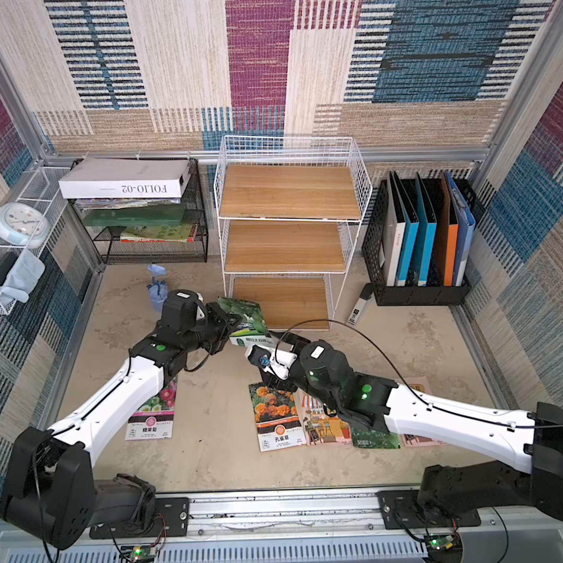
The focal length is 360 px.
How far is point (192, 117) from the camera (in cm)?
89.1
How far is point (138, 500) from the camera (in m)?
0.63
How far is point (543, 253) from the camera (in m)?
0.82
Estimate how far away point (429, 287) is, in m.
1.05
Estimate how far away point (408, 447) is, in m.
0.84
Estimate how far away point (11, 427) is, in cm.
83.1
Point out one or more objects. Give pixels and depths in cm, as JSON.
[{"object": "black mesh document tray", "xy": [114, 251], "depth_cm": 122.2}, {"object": "black file organizer", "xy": [417, 232], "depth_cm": 89.9}, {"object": "orange file folder", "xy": [450, 263], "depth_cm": 98.9}, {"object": "green and red book", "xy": [186, 234], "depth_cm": 102.9}, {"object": "white folio box", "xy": [80, 175], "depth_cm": 85.2}, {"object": "green plastic case", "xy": [173, 216], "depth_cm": 101.5}]
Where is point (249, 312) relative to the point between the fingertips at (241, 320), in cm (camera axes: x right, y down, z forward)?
1.9, -1.6, 2.6
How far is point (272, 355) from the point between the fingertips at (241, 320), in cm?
21.9
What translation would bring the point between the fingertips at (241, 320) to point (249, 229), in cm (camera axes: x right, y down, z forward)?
1.8, -23.5, 14.2
